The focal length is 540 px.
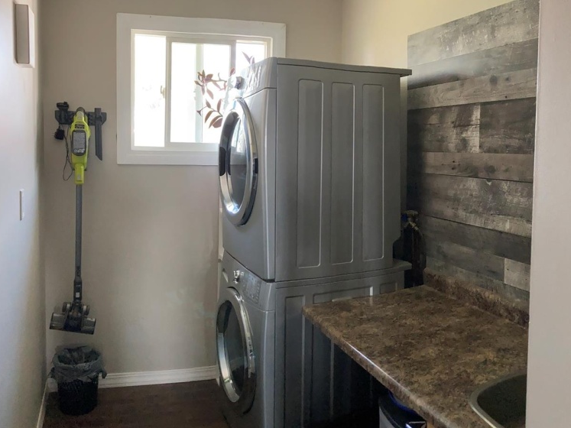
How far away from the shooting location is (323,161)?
206 cm

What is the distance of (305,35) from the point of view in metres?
3.12

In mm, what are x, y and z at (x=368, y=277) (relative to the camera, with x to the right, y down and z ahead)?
(334, 255, 2172)

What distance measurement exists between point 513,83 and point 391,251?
2.61 feet

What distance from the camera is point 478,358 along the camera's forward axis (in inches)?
59.5

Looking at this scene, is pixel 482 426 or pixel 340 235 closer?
pixel 482 426

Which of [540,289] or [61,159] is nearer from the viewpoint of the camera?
[540,289]

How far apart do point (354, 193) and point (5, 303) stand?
1.28 m

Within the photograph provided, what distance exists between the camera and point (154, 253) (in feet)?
10.0

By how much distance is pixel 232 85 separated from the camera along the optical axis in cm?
237

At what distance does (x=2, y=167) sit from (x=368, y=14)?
1.95m

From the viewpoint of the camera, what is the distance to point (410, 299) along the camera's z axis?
2095mm

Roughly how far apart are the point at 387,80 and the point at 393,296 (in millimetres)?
862

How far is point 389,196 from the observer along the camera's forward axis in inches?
86.1

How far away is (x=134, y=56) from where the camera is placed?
117 inches

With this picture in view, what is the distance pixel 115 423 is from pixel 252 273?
1.20 m

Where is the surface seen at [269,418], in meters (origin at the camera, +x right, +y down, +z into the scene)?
(-0.06, 0.76, 2.02)

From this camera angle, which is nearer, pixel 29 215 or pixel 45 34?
pixel 29 215

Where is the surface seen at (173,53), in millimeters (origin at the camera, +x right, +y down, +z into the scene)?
(-634, -905, 3059)

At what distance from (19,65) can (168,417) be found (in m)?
1.79

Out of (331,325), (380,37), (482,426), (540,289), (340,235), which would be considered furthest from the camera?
(380,37)

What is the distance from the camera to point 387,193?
218cm

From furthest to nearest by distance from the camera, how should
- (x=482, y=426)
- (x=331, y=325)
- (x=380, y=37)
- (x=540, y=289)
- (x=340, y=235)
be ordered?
(x=380, y=37)
(x=340, y=235)
(x=331, y=325)
(x=482, y=426)
(x=540, y=289)
